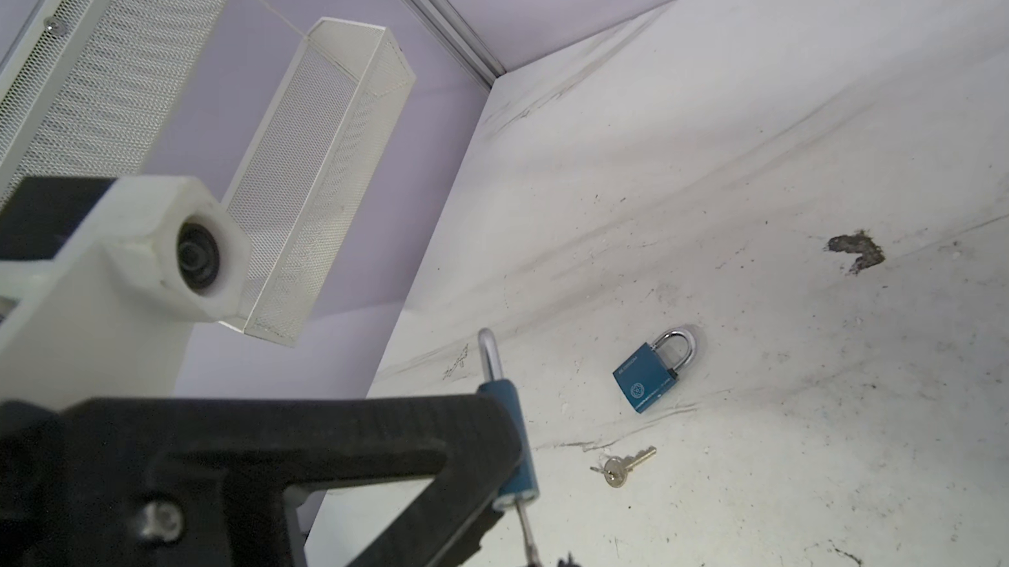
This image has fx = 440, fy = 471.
**For my lab report, what is the width of the padlock? Roughly is fine. Reply in plain English.**
Measured across, the padlock comes to 4 cm.

**depth of the padlock
Roughly is fine. Reply in plain English.**
The padlock sits 31 cm from the camera.

**Can you estimate how long the padlock is? Roughly is fine. Reply in plain English.**
At full length, the padlock measures close to 6 cm.

**need distance the padlock @ (646, 378) to the silver key @ (616, 467)
Roughly is fine. Reply in plain English.**
Taking depth into account, the padlock @ (646, 378) and the silver key @ (616, 467) are 7 cm apart.

